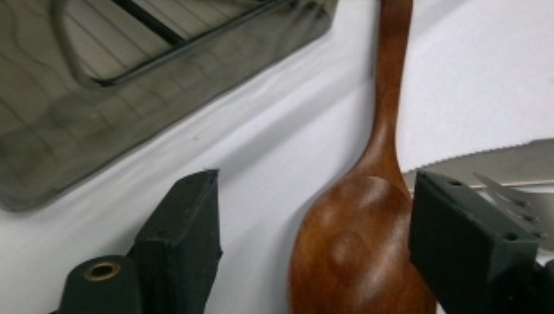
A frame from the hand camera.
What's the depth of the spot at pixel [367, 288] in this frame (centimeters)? 9.0 centimeters.
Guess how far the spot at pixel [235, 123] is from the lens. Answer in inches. 5.8 inches.
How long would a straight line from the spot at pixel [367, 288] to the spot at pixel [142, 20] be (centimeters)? 14.5 centimeters.
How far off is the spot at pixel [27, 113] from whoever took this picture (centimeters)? 9.5 centimeters.
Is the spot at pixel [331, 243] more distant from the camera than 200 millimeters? Nope.
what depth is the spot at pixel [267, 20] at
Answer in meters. 0.141 meters.
